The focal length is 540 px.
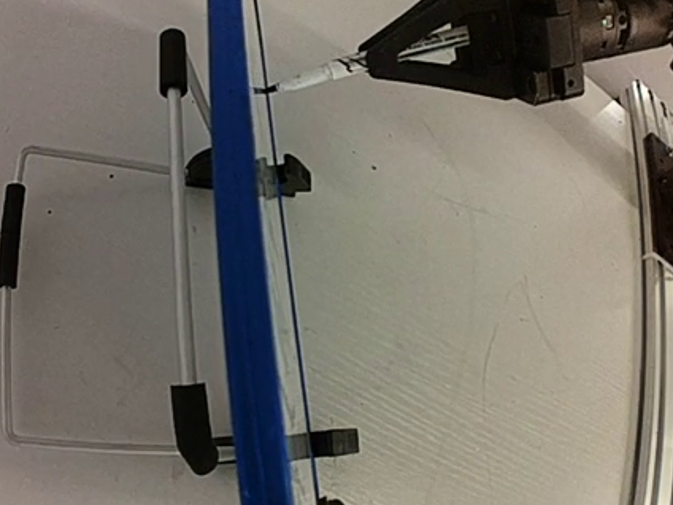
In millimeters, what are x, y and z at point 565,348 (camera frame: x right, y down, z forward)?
(176, 73, 385)

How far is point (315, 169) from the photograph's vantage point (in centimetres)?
35.6

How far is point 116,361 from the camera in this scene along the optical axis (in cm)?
24.8

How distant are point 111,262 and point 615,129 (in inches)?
23.00

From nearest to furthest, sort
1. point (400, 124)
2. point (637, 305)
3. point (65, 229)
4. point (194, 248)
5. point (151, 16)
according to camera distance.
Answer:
point (65, 229) < point (194, 248) < point (151, 16) < point (400, 124) < point (637, 305)

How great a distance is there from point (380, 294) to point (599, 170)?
0.34 m

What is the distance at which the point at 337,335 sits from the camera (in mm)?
307

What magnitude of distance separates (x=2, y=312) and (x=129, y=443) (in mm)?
91

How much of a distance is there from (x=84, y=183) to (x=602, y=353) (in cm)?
39.8

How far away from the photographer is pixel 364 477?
0.28 meters

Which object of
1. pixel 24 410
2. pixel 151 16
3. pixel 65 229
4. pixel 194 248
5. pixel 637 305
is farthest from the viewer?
pixel 637 305

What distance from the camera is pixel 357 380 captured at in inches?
11.84

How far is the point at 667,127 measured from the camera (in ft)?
2.10

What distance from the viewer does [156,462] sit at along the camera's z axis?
234 mm

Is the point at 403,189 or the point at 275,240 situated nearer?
the point at 275,240

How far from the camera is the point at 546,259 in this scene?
1.374 ft

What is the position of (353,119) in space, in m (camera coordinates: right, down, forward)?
(0.013, -0.098, 0.394)

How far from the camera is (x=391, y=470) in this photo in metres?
0.28

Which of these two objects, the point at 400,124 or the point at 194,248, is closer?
the point at 194,248

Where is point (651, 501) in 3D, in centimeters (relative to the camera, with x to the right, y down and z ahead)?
(24.8, 19.3, 34.4)

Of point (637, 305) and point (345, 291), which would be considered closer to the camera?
point (345, 291)

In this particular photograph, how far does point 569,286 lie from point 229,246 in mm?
412

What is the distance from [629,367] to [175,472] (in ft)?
1.22
